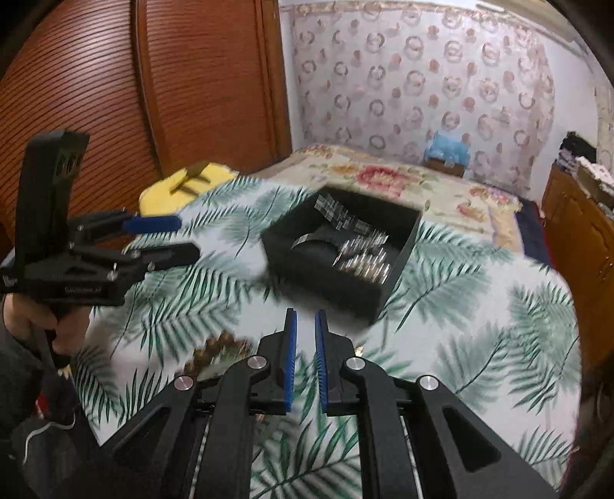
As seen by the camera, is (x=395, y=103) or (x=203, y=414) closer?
(x=203, y=414)

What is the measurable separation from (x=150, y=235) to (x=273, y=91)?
1197 mm

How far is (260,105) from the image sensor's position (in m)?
1.09

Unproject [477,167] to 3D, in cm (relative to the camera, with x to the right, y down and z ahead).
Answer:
(142.1, -75.7, 147.3)

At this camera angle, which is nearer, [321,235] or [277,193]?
[321,235]

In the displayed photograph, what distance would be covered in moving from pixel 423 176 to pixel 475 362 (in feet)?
3.87

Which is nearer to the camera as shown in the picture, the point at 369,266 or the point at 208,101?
the point at 369,266

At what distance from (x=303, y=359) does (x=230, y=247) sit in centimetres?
18.9

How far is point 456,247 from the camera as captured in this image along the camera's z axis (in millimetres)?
268

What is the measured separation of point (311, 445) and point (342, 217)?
255 mm

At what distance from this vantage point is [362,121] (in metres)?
1.80

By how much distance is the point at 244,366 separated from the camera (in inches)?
2.96

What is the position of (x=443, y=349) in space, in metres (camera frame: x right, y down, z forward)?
(0.123, 0.081, 0.175)

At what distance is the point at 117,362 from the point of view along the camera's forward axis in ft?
0.59

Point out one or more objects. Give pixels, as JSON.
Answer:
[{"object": "wooden wardrobe", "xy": [114, 96]}]

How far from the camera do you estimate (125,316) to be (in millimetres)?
228

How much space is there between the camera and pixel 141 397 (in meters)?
0.15

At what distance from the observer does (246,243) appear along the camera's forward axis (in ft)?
1.03
